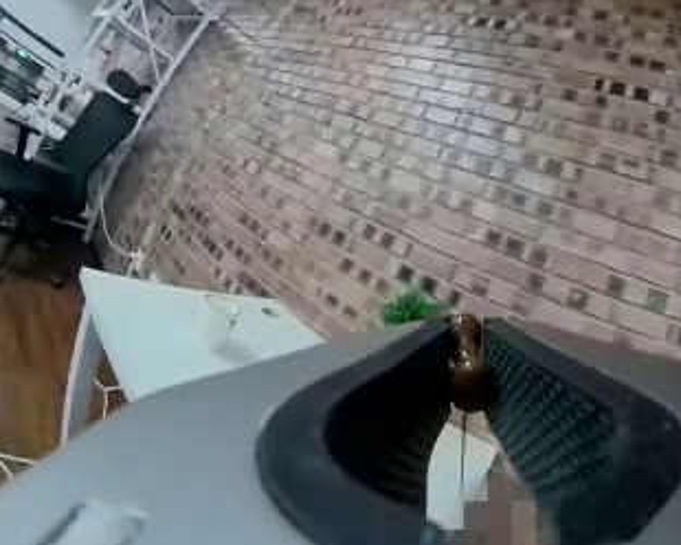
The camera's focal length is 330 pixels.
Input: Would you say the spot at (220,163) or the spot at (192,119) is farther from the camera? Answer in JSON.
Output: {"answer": "spot at (192,119)"}
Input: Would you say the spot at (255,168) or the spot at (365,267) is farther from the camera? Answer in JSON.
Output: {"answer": "spot at (255,168)"}
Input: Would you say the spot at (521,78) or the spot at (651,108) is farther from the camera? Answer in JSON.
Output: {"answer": "spot at (521,78)"}
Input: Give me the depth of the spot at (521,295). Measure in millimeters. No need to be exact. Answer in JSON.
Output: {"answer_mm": 746}
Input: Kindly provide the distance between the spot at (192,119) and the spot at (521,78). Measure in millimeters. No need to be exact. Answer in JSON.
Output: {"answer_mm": 1777}
